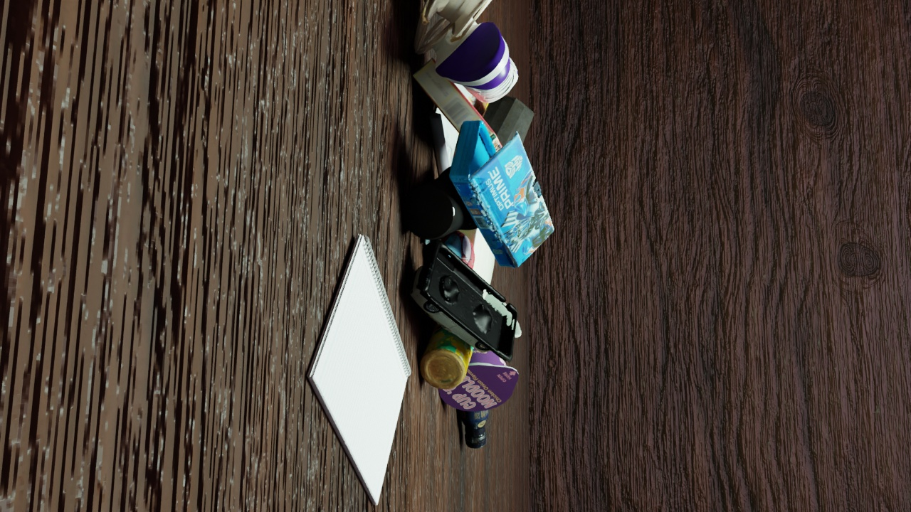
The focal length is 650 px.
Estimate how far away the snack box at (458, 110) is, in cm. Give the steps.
Edges: (426, 63), (499, 148)
True size across the line of sight ≈ 16.5 cm
Size in pixels = sqrt((499 - 426)^2 + (148 - 63)^2) = 112 px
Depth = focal length * true size / size in pixels = 650 * 16.5 / 112 = 95.8 cm
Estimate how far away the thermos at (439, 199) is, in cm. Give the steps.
Edges: (447, 168), (474, 229)
True size across the line of sight ≈ 9.4 cm
Size in pixels = sqrt((474 - 447)^2 + (229 - 168)^2) = 67 px
Depth = focal length * true size / size in pixels = 650 * 9.4 / 67 = 91.2 cm
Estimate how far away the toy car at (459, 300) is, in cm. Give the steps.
Edges: (416, 271), (512, 353)
True size across the line of sight ≈ 17.8 cm
Size in pixels = sqrt((512 - 416)^2 + (353 - 271)^2) = 126 px
Depth = focal length * true size / size in pixels = 650 * 17.8 / 126 = 91.8 cm
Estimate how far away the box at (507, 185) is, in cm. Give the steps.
Edges: (463, 121), (537, 249)
True size across the line of sight ≈ 20.1 cm
Size in pixels = sqrt((537 - 463)^2 + (249 - 121)^2) = 148 px
Depth = focal length * true size / size in pixels = 650 * 20.1 / 148 = 88.3 cm
